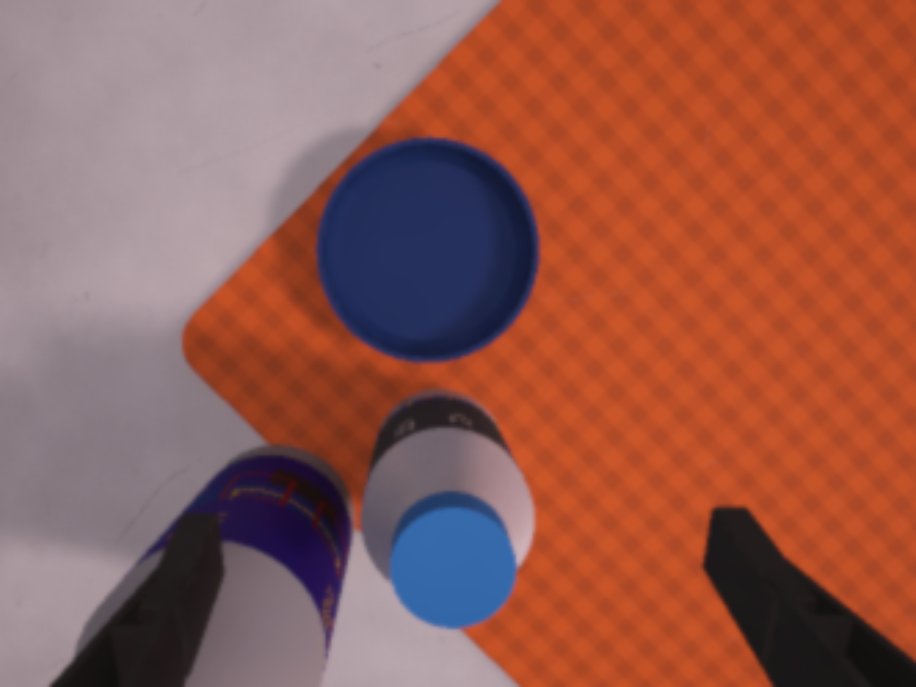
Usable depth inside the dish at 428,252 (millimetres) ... 11
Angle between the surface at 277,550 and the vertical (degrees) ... 0
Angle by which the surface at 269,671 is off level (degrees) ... 64
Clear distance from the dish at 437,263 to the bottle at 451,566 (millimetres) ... 12
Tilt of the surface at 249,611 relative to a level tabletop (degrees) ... 65
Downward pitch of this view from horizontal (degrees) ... 83
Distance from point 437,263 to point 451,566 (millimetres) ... 126
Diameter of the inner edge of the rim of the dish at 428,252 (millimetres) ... 72
